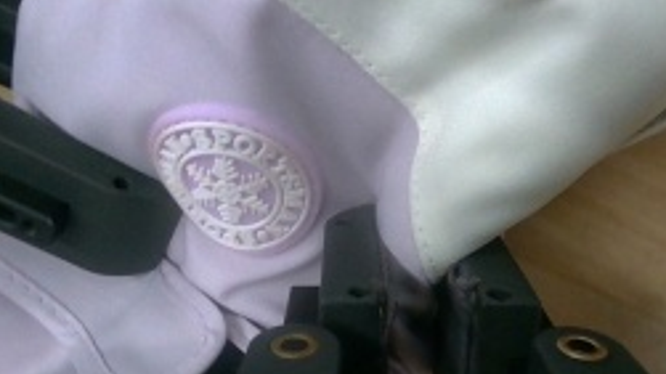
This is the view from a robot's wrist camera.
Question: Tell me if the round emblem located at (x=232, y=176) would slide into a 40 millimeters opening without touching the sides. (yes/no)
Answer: yes

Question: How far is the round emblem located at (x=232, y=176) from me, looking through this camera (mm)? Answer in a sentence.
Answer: Along the camera's viewing axis, the round emblem located at (x=232, y=176) is 85 millimeters out.

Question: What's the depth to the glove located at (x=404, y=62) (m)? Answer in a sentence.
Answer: From where the picture was taken, the glove located at (x=404, y=62) is about 0.076 meters away.

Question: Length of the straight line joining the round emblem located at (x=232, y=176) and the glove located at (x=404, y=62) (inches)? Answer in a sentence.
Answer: As the crow flies, the round emblem located at (x=232, y=176) to the glove located at (x=404, y=62) is 1.2 inches.

